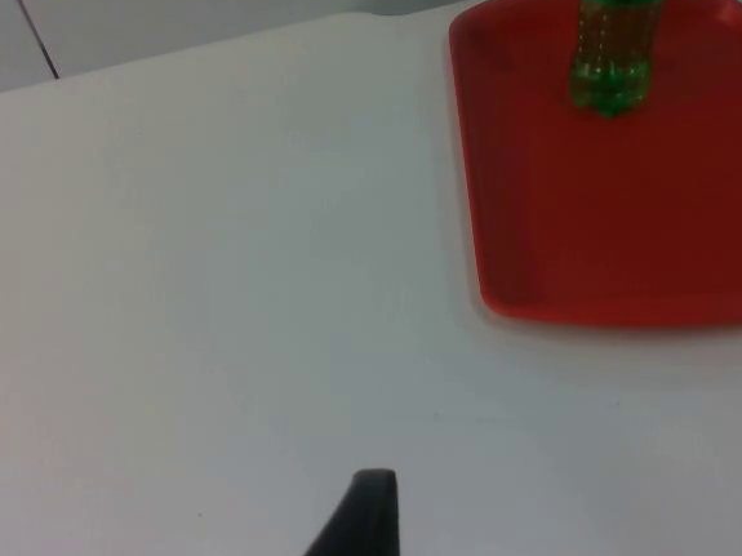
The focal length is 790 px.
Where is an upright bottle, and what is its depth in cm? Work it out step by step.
Location: (614, 47)
Edges: (577, 43), (651, 51)
Apparent span = sqrt((651 - 577)**2 + (51 - 43)**2) = 74 px
Physical span ~ 5.4 cm
Depth = focal length * physical span / apparent span = 790 * 5.4 / 74 = 57.6 cm
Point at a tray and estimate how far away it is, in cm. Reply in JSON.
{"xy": [671, 226], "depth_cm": 53.6}
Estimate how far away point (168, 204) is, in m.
0.58
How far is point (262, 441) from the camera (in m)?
0.45
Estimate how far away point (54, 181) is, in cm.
60.7
